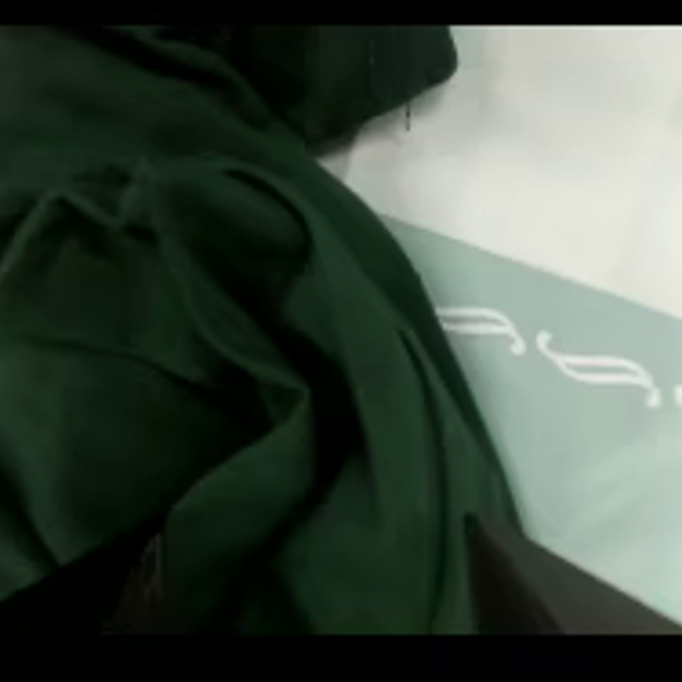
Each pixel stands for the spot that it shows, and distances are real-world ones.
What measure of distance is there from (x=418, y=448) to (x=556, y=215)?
6.5 centimetres

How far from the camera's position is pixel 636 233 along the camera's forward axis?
0.197 meters

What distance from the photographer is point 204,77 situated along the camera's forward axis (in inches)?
8.48

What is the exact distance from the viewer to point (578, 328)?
0.206 metres

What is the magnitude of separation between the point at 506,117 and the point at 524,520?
10.4cm

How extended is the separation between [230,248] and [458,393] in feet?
0.224

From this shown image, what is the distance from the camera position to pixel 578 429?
212 mm

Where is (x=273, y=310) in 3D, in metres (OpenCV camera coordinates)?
(-0.017, -0.008, 0.210)

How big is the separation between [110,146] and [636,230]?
13.4cm

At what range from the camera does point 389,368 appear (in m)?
0.205

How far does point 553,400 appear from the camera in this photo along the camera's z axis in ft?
0.698

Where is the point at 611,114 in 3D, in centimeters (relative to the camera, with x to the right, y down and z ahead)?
(6.1, -5.1, 19.4)

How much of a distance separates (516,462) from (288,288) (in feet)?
0.248

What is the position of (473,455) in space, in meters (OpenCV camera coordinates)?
(0.033, 0.028, 0.207)

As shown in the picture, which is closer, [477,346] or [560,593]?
[560,593]

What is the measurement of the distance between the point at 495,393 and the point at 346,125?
0.259 feet

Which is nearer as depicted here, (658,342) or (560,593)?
(560,593)

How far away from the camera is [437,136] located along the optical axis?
209 mm

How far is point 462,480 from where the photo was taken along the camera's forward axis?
205 millimetres

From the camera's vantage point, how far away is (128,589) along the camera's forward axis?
0.528 ft
